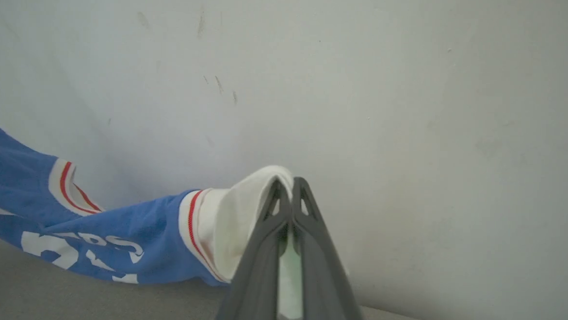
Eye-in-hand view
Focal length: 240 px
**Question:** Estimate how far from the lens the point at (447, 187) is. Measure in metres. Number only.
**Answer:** 0.271

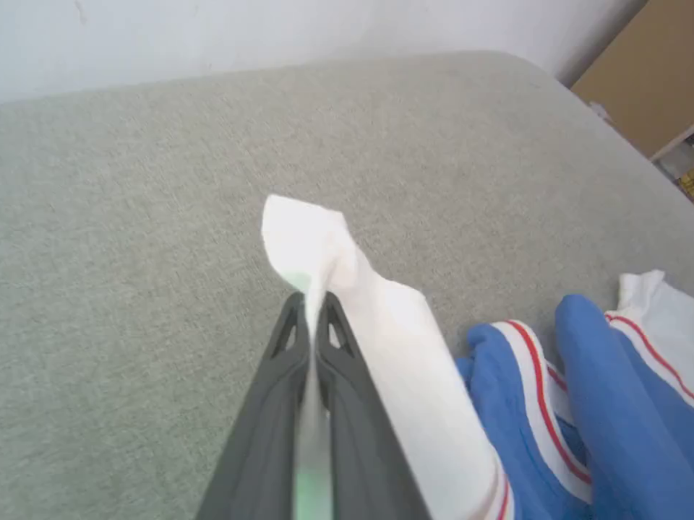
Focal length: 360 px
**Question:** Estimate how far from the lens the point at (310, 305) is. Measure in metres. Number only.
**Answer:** 0.094

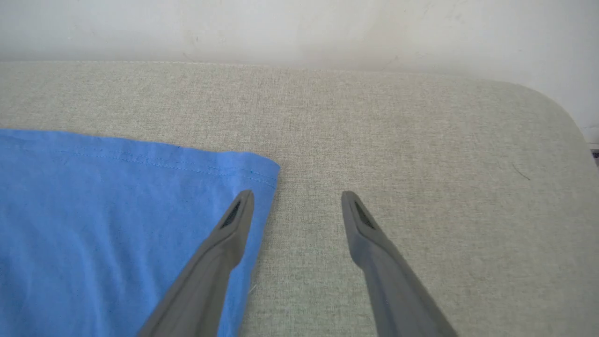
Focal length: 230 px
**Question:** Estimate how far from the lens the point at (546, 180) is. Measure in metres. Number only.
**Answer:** 0.214

